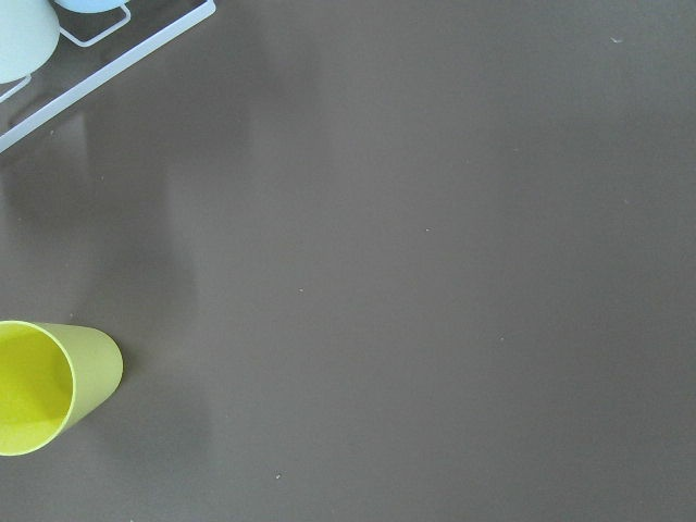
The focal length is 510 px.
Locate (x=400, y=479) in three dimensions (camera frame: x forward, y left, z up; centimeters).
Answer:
(35.3, -3.6, -15.0)

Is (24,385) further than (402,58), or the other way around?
(402,58)

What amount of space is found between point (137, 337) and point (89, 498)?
117 mm

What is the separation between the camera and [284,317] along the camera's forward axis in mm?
360

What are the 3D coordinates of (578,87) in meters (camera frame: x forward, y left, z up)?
(0.368, -0.167, 0.128)

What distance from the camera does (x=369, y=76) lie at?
1.213 ft

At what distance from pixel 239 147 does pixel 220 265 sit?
87 mm

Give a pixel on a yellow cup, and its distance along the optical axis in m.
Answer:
[45, 387], 0.344 m

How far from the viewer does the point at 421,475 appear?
1.157 feet

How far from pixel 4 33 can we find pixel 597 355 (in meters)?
0.41

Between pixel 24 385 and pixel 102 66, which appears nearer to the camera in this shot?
pixel 24 385

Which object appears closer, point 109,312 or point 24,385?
point 24,385

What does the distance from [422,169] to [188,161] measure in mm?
169

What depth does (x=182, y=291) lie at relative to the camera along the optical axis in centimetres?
36.2

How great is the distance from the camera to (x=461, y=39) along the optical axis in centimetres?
37.0

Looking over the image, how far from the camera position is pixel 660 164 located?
1.193 feet

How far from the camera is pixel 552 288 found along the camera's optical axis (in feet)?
1.18

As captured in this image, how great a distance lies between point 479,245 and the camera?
36.2cm
